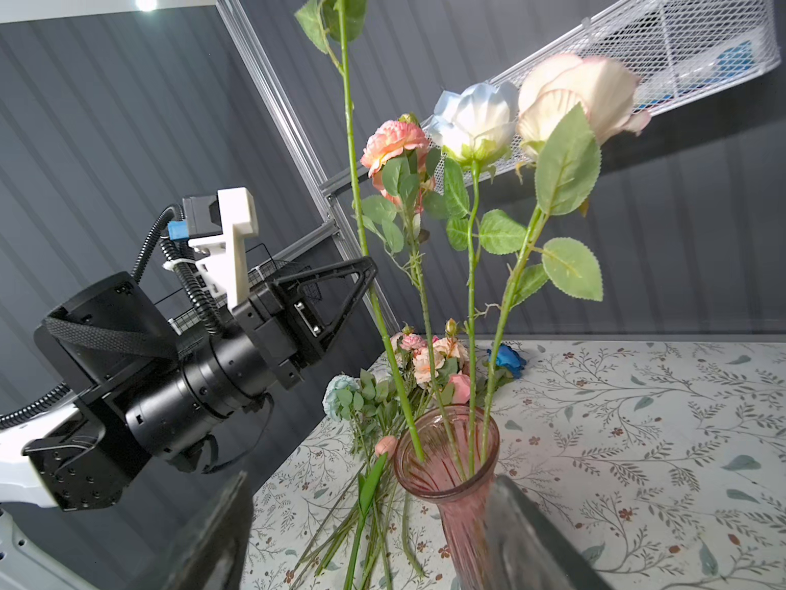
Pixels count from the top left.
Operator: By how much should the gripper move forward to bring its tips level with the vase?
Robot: 11.5 cm.
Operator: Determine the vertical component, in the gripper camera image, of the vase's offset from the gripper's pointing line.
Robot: 23.0 cm down.
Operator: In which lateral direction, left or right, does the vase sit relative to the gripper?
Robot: Right.
